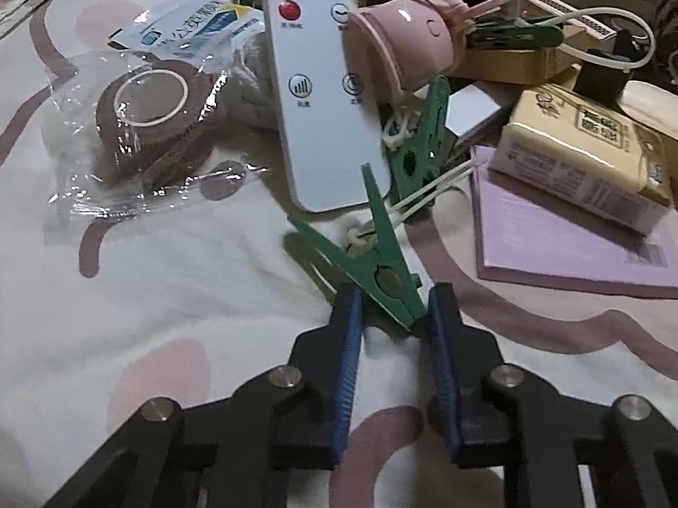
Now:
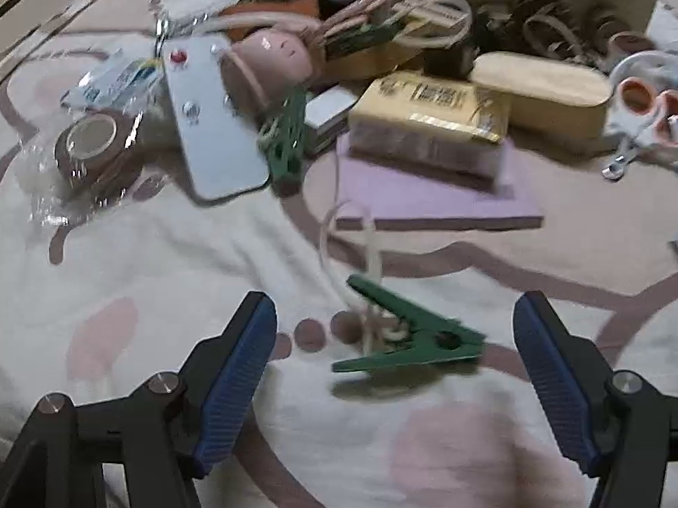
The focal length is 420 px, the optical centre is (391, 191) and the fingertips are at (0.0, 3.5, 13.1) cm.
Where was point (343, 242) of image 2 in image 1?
[491, 299]
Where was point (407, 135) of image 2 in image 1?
[572, 170]
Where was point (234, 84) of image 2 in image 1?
[359, 61]
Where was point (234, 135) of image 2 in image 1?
[353, 128]
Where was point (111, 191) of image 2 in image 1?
[171, 178]
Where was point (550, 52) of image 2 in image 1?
out of view
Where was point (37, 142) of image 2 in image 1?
[74, 90]
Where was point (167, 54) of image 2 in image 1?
[274, 5]
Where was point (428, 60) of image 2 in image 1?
[582, 78]
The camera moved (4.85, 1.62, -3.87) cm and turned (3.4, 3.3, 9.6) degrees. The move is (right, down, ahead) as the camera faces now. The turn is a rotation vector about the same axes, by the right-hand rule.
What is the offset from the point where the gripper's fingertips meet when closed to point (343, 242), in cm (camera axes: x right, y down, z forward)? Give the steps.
In image 1: (491, 299)
Lens distortion: small
With the camera's turn undone = (491, 299) rotated by (-3.4, -3.3, -9.6) degrees = (486, 308)
Parallax in x = 486 − 343 = 143 px
Pixels from centre = 486 − 391 = 95 px
Depth = (focal length × move right − pixels from centre × move ahead) / parallax = (420 × 4.85 − 95 × (-3.87)) / 143 = (2037 − (-367.65)) / 143 = 2404.65 / 143 = 16.8 cm
Right of the camera = (x − centre x) × depth / focal length = (343 − 391) × 16.8 / 420 = -1.9 cm
Down from the camera = (y − centre y) × depth / focal length = (242 − 191) × 16.8 / 420 = 2.0 cm
Offset = (right, down, depth) − fingertips = (-1.9, 2.0, 16.8) − (0.0, 3.5, 13.1) = (-1.9, -1.5, 3.7) cm
Is that point where the fingertips would close? no
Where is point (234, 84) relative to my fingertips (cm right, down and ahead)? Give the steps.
In image 1: (359, 61)
Lens distortion: too large to triangulate
Estimated depth ≈ 18.6 cm
Right of the camera ≈ -7.5 cm
Down from the camera ≈ -5.1 cm
Offset = (right, down, depth) − fingertips = (-7.5, -5.1, 18.6) − (0.0, 3.5, 13.1) = (-7.5, -8.6, 5.5) cm
Is that point where the fingertips would close? no
